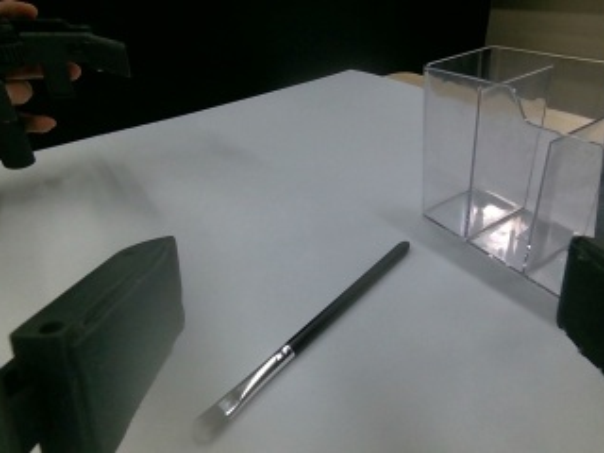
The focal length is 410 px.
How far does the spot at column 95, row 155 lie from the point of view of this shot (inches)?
17.4

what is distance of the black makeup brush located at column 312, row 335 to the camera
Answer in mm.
201

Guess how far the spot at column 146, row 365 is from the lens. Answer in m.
0.067

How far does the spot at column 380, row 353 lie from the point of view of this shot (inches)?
7.5

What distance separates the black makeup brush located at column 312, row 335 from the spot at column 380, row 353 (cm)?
3.4

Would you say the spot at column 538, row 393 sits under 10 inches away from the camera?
yes

